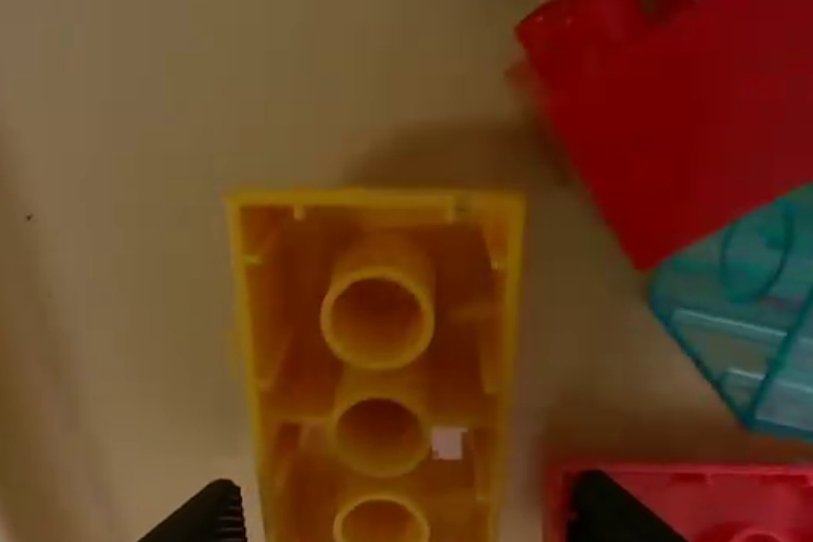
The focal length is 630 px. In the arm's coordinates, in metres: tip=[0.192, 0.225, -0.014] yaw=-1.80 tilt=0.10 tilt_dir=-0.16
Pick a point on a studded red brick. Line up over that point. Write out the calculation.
Studded red brick: at (727, 72)
Where the gripper would land: (409, 510)
Error right in the image ≈ 0.032 m
Error up in the image ≈ 0.063 m
Image right, in the arm's axes = (cos(yaw), sin(yaw)) = (cos(-1.80), sin(-1.80)) = (-0.227, -0.974)
Image up, in the arm's axes = (-sin(yaw), cos(yaw)) = (0.974, -0.227)
Move = error right × image right + error up × image up = 0.032 × (-0.227, -0.974) + 0.063 × (0.974, -0.227) = (0.054, -0.045) m
Goal = tip + move = (0.192, 0.225) + (0.054, -0.045) = (0.246, 0.180) m
Distance to move = √(0.054² + (-0.045)²) = 0.070 m
Lined up already (within 0.02 m)? 0.070 ≥ 0.02, so no
